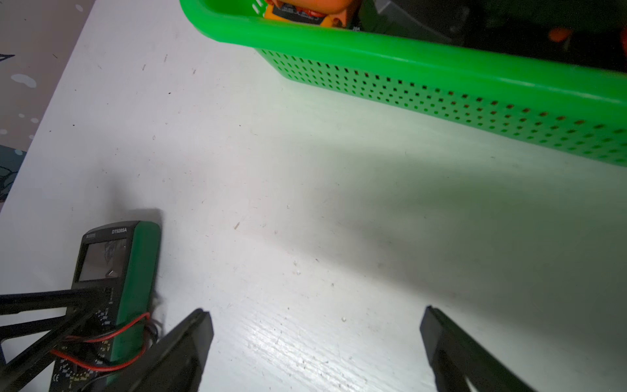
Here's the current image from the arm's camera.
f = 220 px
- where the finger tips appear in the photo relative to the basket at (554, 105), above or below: below
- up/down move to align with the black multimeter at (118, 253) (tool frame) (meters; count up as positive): -0.06
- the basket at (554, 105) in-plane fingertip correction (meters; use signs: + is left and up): (-0.09, 0.08)
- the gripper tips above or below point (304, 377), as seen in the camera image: above
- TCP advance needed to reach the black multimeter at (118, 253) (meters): 0.11
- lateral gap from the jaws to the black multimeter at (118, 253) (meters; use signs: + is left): 0.20
